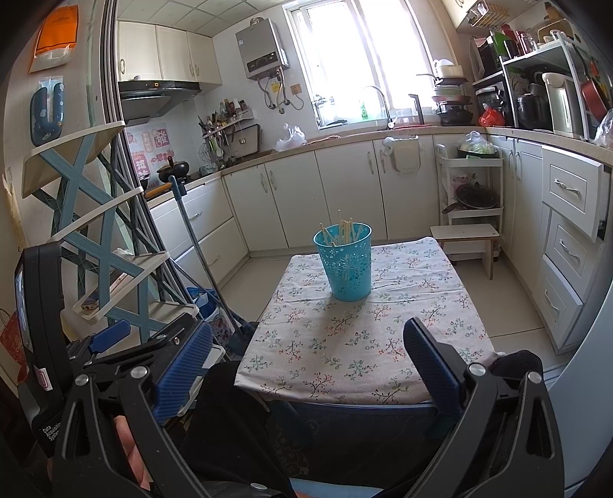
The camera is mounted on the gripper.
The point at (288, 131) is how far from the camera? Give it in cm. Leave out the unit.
158.3
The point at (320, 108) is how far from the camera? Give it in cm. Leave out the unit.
172.3
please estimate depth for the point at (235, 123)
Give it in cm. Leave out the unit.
184.3
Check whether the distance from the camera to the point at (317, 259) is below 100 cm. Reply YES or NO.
YES.
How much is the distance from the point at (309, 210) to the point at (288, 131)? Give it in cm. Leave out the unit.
63.2
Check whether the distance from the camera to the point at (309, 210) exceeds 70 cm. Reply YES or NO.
YES.
